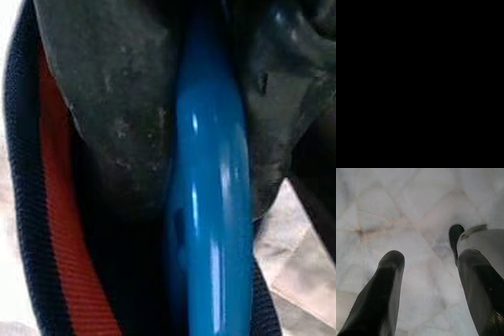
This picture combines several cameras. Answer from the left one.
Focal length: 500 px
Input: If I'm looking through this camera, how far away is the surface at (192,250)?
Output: about 6.4 centimeters
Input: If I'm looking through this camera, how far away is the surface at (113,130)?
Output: about 6.5 centimeters
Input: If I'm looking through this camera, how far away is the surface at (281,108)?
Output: about 6.4 centimeters
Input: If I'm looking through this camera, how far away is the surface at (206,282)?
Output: about 6.5 centimeters
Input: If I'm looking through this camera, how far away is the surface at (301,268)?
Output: about 95.8 centimeters
